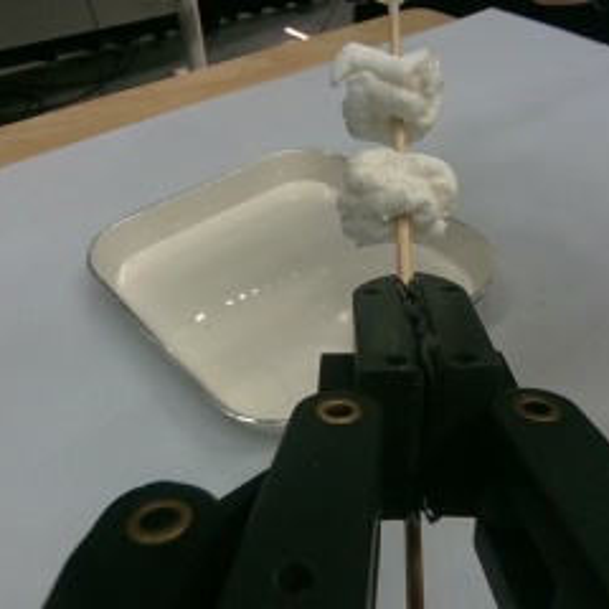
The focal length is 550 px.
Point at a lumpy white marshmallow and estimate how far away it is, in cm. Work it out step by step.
Pixel: (392, 82)
Endpoints: (348, 93), (440, 93)
Span in pixels = 440 − 348 = 92 px
Physical span ≈ 1.7 cm
Distance = focal length × physical span ÷ span in pixels = 550 × 1.7 ÷ 92 = 10.2 cm
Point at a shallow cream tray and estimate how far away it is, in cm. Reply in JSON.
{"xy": [232, 265], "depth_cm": 27.5}
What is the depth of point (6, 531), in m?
0.181
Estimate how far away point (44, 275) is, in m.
0.269
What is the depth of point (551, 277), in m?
0.278
